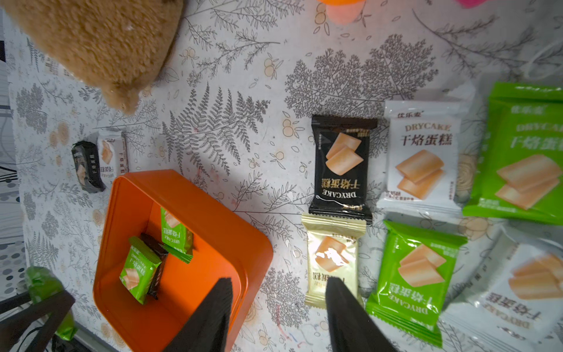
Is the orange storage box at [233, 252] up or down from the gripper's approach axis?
down
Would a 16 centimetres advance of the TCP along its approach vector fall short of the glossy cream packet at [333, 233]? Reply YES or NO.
NO.
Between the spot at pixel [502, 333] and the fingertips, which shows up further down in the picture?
The spot at pixel [502, 333].
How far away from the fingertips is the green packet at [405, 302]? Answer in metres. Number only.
0.124
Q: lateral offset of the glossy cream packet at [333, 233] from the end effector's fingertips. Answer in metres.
right: 0.045
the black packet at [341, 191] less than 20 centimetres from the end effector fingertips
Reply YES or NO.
YES.
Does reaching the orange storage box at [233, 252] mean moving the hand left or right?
left
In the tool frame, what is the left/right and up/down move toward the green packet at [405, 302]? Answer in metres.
right: 0.099, down: 0.065
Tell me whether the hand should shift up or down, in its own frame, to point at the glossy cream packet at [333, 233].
down
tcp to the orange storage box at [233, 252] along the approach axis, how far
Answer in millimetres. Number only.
64
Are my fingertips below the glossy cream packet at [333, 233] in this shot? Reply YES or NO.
YES.
